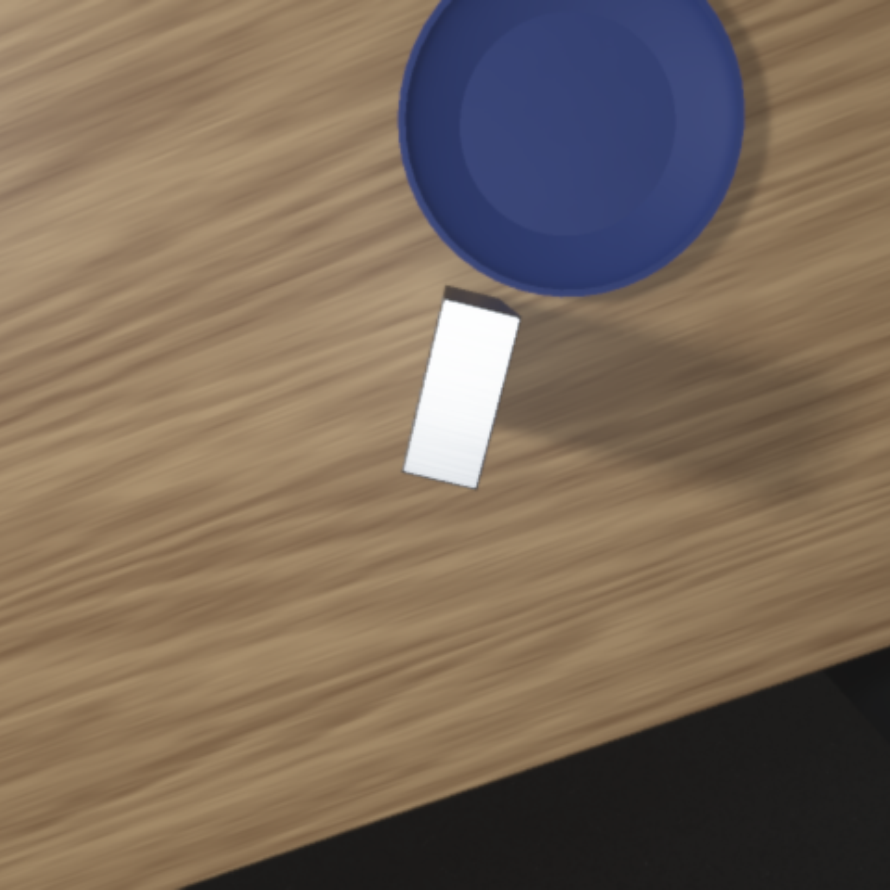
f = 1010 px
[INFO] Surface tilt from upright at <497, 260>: 59°
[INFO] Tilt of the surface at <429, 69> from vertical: 61°
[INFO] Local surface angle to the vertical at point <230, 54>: 90°
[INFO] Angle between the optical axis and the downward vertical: 11°
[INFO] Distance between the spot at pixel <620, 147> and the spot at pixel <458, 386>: 18 cm
